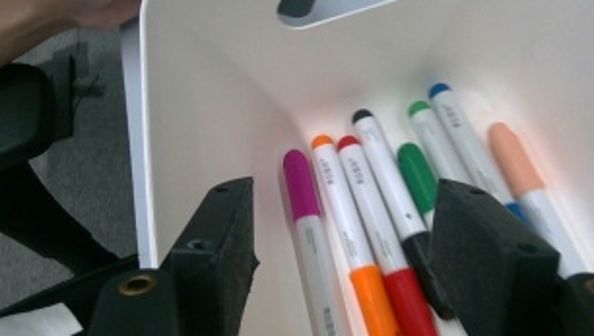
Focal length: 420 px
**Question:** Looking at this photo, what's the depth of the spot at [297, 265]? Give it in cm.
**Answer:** 23.6 centimetres

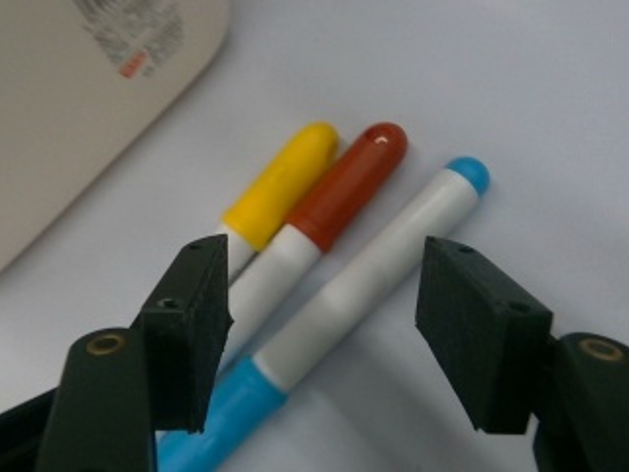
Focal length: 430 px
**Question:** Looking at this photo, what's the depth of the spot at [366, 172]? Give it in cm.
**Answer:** 13.4 centimetres

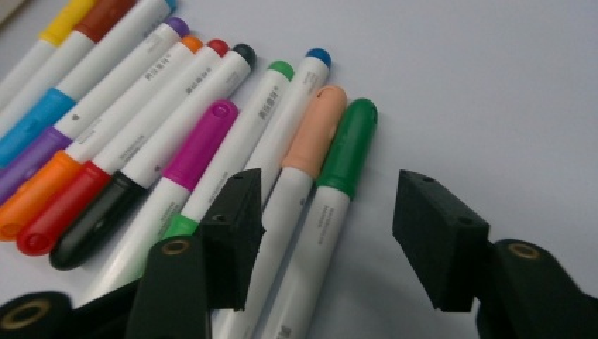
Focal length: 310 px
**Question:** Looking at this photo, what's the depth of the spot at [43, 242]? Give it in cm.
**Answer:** 13.5 centimetres

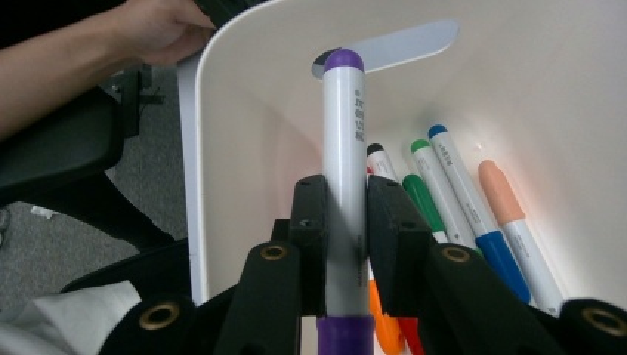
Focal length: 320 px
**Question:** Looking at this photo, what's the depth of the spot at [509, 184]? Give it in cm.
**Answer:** 22.7 centimetres

